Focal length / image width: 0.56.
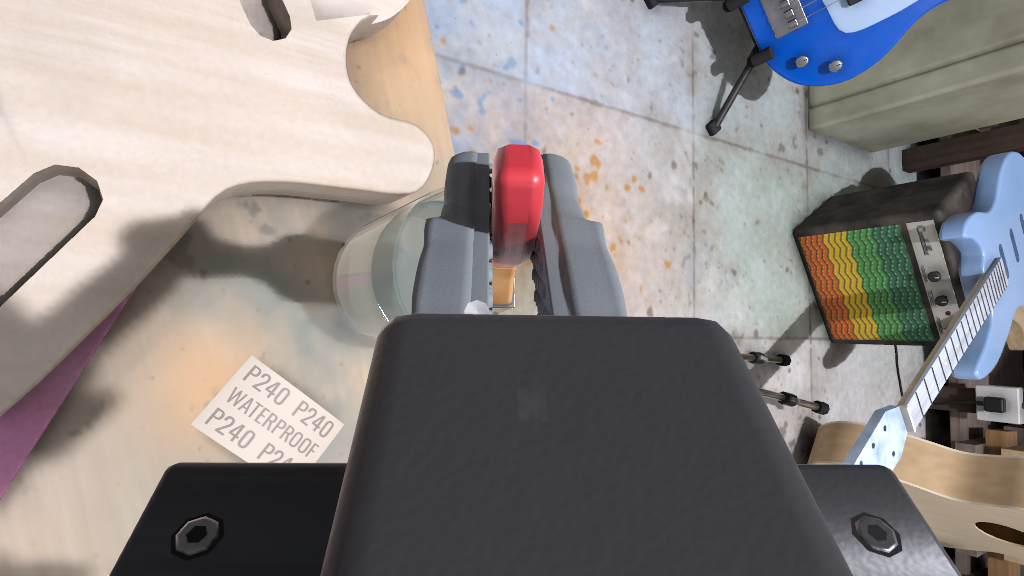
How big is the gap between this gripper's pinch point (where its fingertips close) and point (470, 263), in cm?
5.8

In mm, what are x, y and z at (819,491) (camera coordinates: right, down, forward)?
(33, 22, 64)

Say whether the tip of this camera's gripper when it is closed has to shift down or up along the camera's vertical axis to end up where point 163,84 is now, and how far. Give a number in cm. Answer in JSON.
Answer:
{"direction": "up", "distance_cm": 7.2}

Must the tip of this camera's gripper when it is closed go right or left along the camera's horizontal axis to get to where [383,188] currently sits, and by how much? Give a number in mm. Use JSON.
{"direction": "left", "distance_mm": 77}

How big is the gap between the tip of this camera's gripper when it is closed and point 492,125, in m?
0.759

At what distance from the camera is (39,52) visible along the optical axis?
0.268m

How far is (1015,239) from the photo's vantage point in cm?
116.3

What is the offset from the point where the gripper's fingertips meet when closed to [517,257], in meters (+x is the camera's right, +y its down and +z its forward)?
(0.002, 0.023, -0.029)

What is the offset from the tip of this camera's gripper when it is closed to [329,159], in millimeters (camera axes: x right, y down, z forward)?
(-105, -44, 174)

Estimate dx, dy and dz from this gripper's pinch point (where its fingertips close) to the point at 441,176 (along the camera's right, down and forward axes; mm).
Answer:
(-52, -53, 271)

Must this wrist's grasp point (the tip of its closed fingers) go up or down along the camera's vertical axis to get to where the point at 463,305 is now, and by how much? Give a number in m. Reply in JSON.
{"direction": "down", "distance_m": 0.033}

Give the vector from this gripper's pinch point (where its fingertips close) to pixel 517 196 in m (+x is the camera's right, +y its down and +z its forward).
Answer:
(0.002, 0.013, -0.052)

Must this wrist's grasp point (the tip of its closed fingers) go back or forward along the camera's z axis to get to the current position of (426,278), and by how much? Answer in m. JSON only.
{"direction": "back", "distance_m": 0.056}

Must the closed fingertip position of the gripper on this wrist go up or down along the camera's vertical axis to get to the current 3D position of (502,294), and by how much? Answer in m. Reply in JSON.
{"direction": "down", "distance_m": 0.033}

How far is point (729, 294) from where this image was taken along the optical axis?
3.896 feet

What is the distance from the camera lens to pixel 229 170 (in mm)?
310

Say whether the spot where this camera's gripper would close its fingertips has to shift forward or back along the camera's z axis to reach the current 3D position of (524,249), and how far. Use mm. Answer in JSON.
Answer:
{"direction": "back", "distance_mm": 34}

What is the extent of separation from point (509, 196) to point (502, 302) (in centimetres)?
12.4
